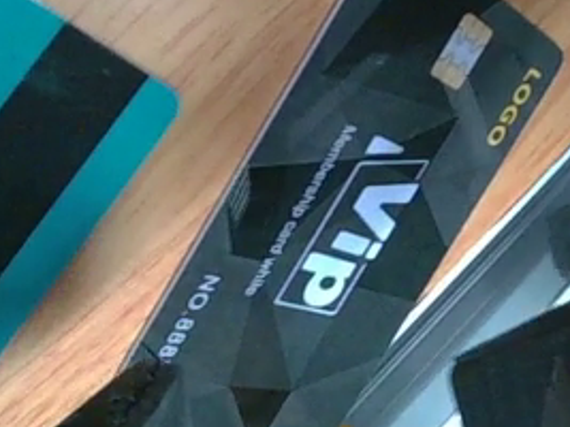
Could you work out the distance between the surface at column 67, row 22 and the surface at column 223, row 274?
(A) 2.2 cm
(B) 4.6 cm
B
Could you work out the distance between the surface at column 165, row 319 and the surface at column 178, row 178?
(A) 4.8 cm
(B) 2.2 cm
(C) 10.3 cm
B
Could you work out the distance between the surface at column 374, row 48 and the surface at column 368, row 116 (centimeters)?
1.1 cm.
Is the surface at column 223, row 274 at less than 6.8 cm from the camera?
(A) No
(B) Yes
A
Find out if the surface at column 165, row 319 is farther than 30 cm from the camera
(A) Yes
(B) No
B
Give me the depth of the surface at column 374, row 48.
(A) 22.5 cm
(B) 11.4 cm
B
